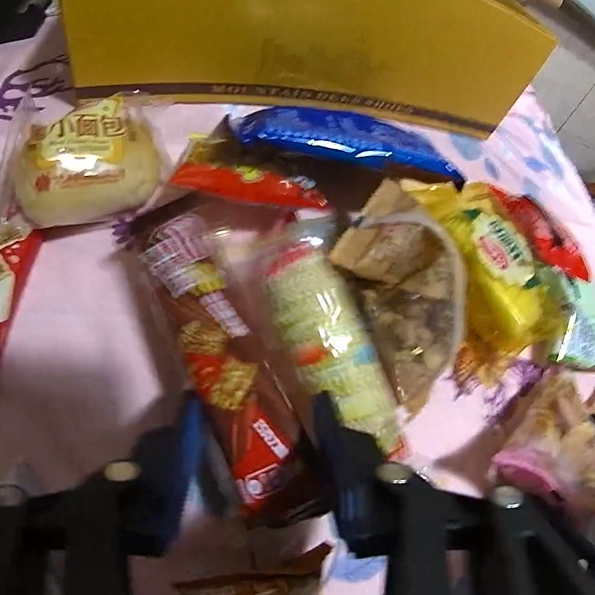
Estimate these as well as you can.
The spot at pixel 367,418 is 27 mm above the work surface.
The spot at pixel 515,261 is 38 mm above the work surface.
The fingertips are 20 mm off the work surface.
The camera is 152 mm above the work surface.
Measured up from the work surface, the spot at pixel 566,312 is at 26 mm.
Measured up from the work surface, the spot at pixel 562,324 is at 26 mm.
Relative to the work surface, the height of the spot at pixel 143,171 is 24 mm.
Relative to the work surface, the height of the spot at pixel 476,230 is 35 mm.
